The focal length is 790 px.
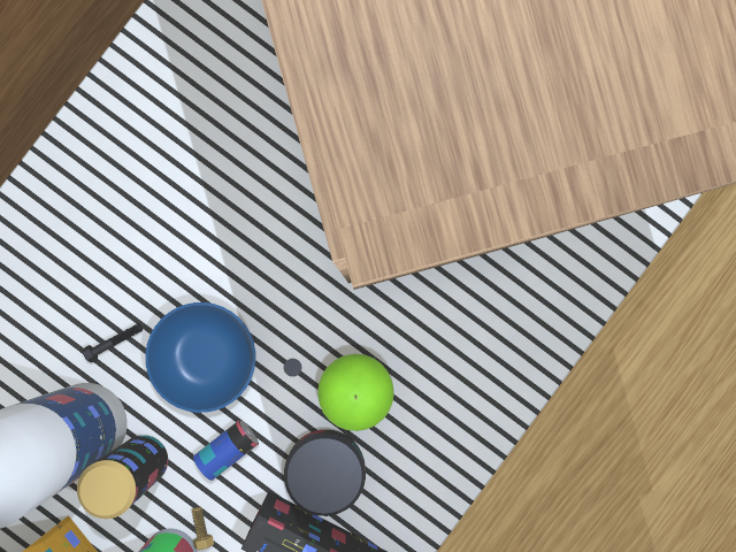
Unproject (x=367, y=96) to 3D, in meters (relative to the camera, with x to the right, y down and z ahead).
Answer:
(0.000, -0.049, 0.217)

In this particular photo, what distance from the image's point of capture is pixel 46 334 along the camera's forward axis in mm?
845

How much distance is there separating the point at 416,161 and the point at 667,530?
1.75 metres

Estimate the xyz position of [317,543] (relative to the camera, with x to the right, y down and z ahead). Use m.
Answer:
(-0.048, 0.258, 0.760)

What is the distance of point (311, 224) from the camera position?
0.85 m

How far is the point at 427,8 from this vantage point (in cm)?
21.7

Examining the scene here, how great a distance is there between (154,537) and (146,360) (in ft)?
0.60

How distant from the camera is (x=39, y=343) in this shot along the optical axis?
845 millimetres

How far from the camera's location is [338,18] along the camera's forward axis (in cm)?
21.7

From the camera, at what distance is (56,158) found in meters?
0.85

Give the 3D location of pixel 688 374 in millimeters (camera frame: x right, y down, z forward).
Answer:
(708, 217, 1744)

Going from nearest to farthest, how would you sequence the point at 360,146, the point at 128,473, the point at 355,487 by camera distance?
the point at 360,146
the point at 128,473
the point at 355,487

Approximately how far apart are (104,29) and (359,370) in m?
0.61

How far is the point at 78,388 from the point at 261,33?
1.380 feet

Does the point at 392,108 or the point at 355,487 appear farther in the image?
the point at 355,487

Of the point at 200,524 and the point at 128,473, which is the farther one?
the point at 200,524

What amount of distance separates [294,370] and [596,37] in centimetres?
66.7

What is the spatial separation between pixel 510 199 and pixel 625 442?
165.7 centimetres

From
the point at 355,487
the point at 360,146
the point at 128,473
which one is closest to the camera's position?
the point at 360,146

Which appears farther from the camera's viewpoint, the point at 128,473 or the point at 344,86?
the point at 128,473

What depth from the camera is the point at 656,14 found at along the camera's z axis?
0.717 feet

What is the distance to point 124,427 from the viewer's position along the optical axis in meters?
0.84

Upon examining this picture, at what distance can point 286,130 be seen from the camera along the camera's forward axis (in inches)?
33.63
